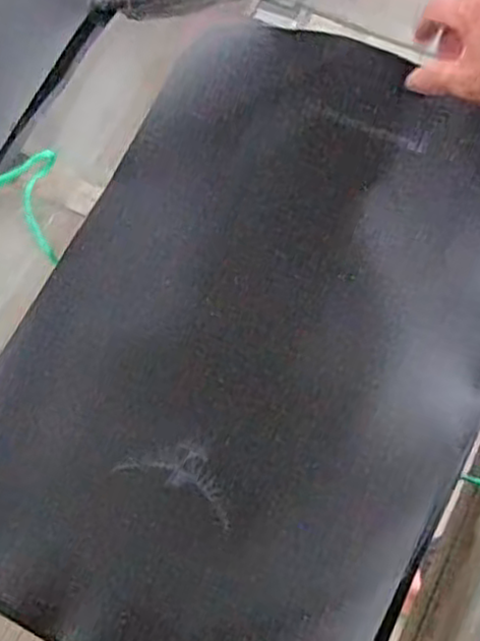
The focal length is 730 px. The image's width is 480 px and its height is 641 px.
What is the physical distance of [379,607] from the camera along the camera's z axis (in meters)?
0.477

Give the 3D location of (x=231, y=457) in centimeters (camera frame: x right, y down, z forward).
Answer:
(-0.7, 9.7, 51.6)

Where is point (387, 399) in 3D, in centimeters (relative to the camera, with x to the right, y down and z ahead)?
(10.6, 5.8, 54.2)

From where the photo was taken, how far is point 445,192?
0.576 meters

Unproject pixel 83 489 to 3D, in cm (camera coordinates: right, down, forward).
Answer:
(-10.8, 11.7, 49.4)

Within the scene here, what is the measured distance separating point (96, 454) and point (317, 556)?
0.540 feet

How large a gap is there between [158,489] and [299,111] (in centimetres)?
31.7

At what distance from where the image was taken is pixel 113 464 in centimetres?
50.0

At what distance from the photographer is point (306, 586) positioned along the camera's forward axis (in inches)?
19.00

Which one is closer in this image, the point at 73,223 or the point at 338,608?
the point at 338,608

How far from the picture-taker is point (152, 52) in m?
0.597

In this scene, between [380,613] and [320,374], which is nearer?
[380,613]

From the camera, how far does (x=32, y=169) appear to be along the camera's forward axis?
1.851 feet

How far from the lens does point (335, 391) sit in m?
0.545

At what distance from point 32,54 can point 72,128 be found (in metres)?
0.082

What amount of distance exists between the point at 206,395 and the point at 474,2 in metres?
0.325

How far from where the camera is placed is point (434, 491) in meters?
0.509

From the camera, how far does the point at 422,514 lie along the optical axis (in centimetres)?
50.2

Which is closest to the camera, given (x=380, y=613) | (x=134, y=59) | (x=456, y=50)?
(x=380, y=613)

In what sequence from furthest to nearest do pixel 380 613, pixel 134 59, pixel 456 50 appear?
pixel 134 59, pixel 456 50, pixel 380 613

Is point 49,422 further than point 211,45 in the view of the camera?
No

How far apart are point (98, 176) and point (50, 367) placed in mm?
165

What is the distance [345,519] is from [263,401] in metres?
0.100
